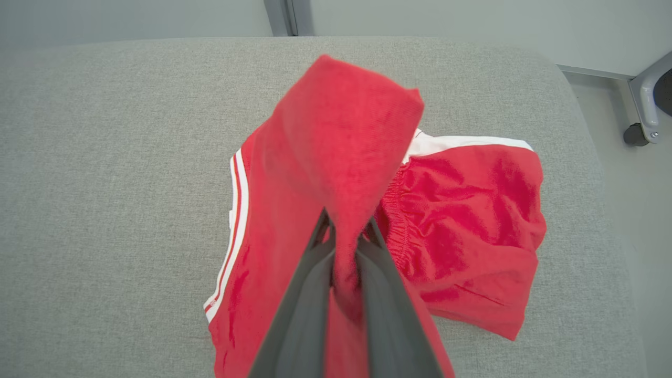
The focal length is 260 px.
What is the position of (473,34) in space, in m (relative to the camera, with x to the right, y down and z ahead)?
(0.351, -0.387, 0.639)

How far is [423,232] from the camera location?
213mm

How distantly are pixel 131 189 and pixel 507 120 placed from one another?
0.43 metres

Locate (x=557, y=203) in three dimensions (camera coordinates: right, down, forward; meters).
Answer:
(0.237, 0.017, 0.269)

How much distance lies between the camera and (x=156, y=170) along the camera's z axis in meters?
0.27

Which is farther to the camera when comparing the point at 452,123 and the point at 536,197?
the point at 452,123

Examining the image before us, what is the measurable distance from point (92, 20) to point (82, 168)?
68.6 cm

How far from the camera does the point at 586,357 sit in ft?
0.74

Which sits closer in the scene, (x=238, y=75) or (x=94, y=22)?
(x=238, y=75)

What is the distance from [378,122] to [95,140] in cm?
35.6

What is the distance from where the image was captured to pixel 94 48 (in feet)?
1.17

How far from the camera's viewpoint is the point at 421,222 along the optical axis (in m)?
0.22

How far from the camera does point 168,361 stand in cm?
22.7

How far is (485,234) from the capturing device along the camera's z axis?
206 mm

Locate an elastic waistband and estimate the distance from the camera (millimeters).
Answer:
(395,226), 205 millimeters

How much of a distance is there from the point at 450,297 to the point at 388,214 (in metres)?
0.08

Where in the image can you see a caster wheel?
(635,134)

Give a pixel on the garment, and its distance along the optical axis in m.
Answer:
[336, 142], 0.086 m

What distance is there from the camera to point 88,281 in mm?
244

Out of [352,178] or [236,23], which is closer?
[352,178]
